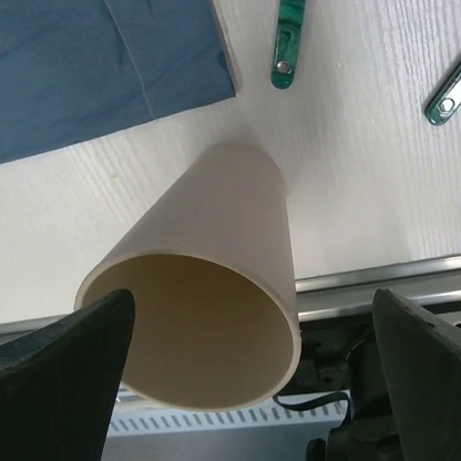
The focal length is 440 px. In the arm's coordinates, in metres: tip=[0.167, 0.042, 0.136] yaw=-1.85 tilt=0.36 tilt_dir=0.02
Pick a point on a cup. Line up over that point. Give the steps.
Cup: at (212, 367)
Going straight down, the gripper lands at: (269, 207)
Offset right in the image ≈ -0.019 m
Offset up in the image ≈ -0.056 m
Image right, in the arm's axes = (cos(yaw), sin(yaw)) = (cos(-1.85), sin(-1.85)) = (-0.276, -0.961)
Image up, in the arm's axes = (-sin(yaw), cos(yaw)) = (0.961, -0.276)
Move = offset right × image right + offset up × image up = -0.019 × (-0.276, -0.961) + (-0.056) × (0.961, -0.276) = (-0.049, 0.034) m
Target = tip + move = (0.167, 0.042) + (-0.049, 0.034) = (0.118, 0.076) m
Length of the move = √((-0.049)² + 0.034²) = 0.060 m
Lined up before moving (within 0.02 m)? 0.060 ≥ 0.02, so no
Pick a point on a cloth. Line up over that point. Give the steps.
Cloth: at (34, 58)
Going straight down, the gripper lands at: (269, 207)
Offset right in the image ≈ -0.134 m
Offset up in the image ≈ 0.055 m
Image right, in the arm's axes = (cos(yaw), sin(yaw)) = (cos(-1.85), sin(-1.85)) = (-0.276, -0.961)
Image up, in the arm's axes = (-sin(yaw), cos(yaw)) = (0.961, -0.276)
Move = offset right × image right + offset up × image up = -0.134 × (-0.276, -0.961) + 0.055 × (0.961, -0.276) = (0.090, 0.114) m
Target = tip + move = (0.167, 0.042) + (0.090, 0.114) = (0.257, 0.156) m
Length of the move = √(0.090² + 0.114²) = 0.145 m
Lined up before moving (within 0.02 m)? 0.145 ≥ 0.02, so no
